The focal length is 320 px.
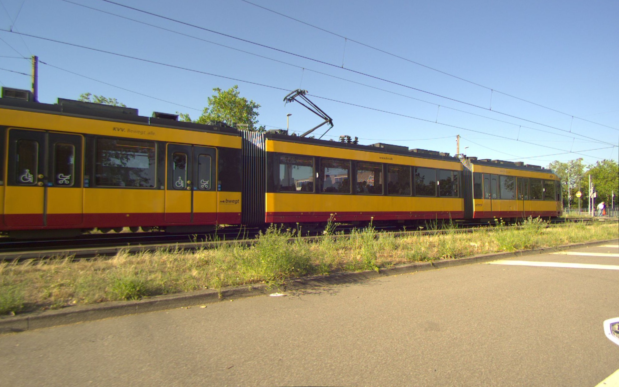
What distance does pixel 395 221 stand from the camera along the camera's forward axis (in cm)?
1489

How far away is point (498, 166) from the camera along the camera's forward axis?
18.8 meters

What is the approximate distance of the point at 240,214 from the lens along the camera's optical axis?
34.7 feet

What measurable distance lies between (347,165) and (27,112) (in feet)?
39.3

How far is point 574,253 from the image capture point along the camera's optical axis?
8.65 meters

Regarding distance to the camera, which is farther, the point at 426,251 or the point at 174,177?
the point at 174,177

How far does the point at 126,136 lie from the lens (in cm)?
898

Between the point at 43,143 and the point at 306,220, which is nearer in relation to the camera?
the point at 43,143

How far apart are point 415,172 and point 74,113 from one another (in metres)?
13.6

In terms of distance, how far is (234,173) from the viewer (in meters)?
10.5

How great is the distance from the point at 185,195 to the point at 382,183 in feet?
35.4

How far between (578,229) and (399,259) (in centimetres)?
986

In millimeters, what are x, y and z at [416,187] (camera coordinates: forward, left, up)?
(15457, -5102, 390)

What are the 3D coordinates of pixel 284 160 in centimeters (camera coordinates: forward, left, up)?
(1150, 100, 124)

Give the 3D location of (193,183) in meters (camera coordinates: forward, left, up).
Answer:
(9.80, 3.66, 0.37)

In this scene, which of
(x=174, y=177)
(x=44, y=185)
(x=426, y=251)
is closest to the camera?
(x=426, y=251)

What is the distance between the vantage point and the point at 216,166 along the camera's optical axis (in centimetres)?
1026

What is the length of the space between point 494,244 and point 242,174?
7899 millimetres

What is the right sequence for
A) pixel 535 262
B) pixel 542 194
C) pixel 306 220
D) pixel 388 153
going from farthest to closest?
pixel 542 194, pixel 388 153, pixel 306 220, pixel 535 262

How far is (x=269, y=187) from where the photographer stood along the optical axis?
1131 centimetres

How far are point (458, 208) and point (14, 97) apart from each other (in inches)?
701

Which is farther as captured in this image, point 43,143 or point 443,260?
point 43,143

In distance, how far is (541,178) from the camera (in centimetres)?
2347
